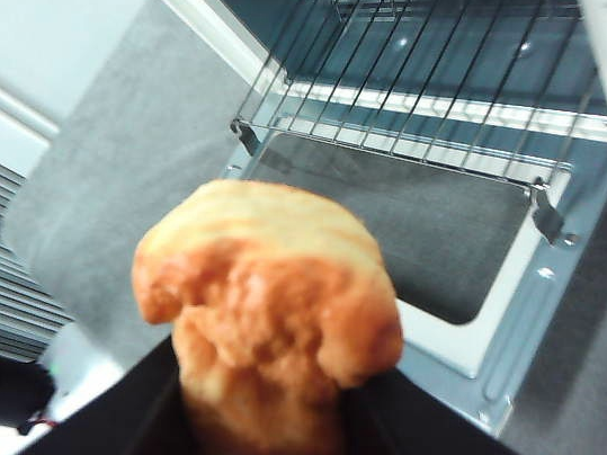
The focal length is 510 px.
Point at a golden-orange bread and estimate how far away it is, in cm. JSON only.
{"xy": [267, 276], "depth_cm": 7.9}
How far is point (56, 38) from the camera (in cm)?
138.9
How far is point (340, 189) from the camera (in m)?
0.418
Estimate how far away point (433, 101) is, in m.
0.345
